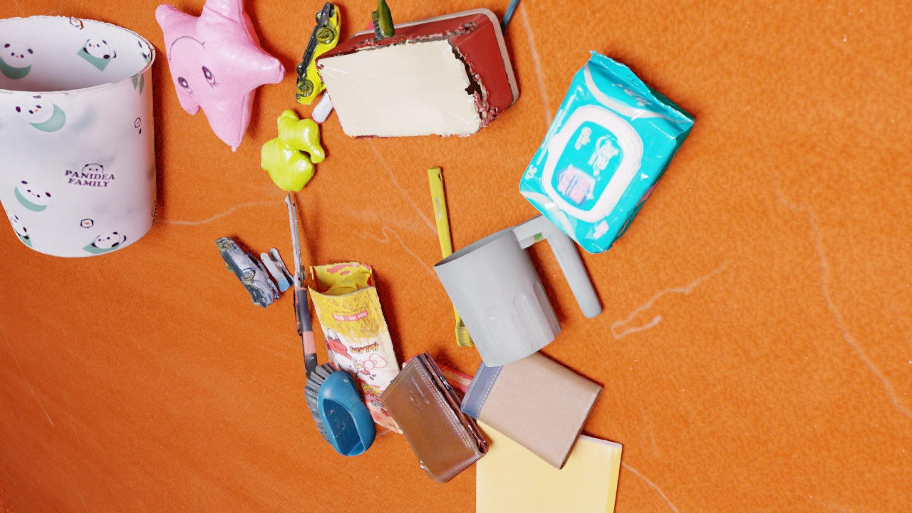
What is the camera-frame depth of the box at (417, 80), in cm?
55.9
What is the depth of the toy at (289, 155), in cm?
73.6
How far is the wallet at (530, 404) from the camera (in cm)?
62.4
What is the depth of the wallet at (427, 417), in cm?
69.1
